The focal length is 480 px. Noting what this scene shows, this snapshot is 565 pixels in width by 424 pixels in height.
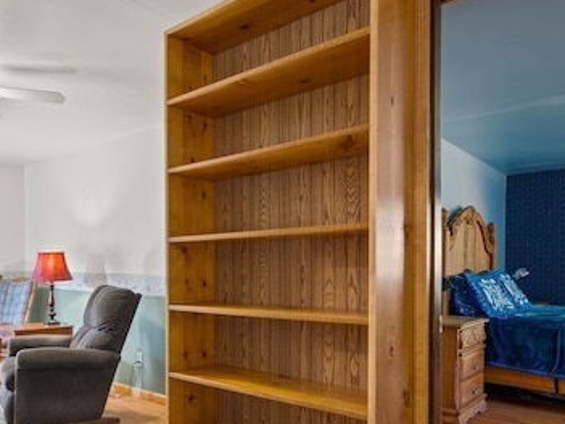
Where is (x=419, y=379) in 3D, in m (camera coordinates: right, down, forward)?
(0.48, 0.61, 1.79)

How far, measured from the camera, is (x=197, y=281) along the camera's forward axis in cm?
227

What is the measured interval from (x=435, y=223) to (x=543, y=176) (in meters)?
5.54

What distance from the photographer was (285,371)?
2085 millimetres

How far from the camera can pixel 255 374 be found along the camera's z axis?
6.86 ft

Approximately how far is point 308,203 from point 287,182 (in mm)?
149

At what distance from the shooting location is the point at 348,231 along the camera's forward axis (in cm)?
173

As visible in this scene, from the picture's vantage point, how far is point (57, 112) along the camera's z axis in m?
3.70

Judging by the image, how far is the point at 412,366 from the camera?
5.91ft

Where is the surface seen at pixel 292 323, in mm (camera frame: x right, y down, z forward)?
(33, 483, 2090)

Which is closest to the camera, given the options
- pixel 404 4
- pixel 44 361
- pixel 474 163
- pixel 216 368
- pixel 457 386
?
pixel 404 4

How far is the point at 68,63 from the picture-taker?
2.85 metres

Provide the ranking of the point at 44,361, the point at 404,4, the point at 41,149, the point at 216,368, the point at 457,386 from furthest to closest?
the point at 41,149 → the point at 457,386 → the point at 44,361 → the point at 216,368 → the point at 404,4

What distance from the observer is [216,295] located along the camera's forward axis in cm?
234

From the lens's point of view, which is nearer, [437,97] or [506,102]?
[437,97]

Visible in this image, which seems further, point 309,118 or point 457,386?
point 457,386

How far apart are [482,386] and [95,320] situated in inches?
120

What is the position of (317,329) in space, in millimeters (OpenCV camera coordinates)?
(136, 491, 2018)

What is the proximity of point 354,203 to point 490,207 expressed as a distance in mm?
4776

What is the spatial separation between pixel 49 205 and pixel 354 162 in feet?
14.2

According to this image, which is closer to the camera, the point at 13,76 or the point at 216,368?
the point at 216,368

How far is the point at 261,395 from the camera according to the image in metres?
1.77

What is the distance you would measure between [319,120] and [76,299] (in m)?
3.77
